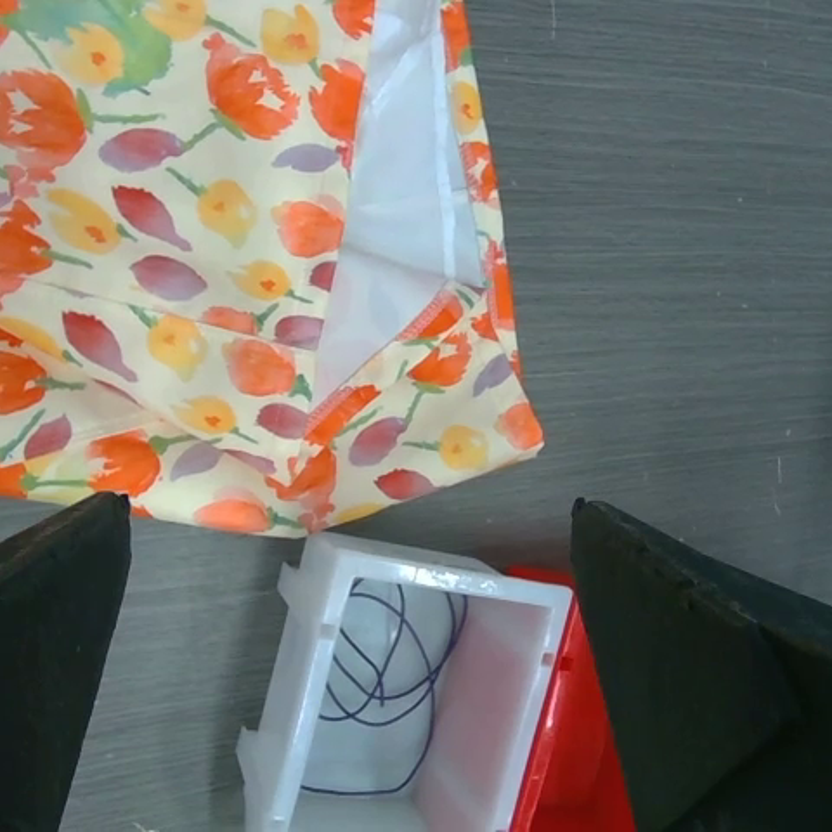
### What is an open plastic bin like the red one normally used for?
Holding and sorting small items.

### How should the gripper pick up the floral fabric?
Pinch an edge and lift gently.

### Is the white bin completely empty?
No, there is a thin dark cord inside it.

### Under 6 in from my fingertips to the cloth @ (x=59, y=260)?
no

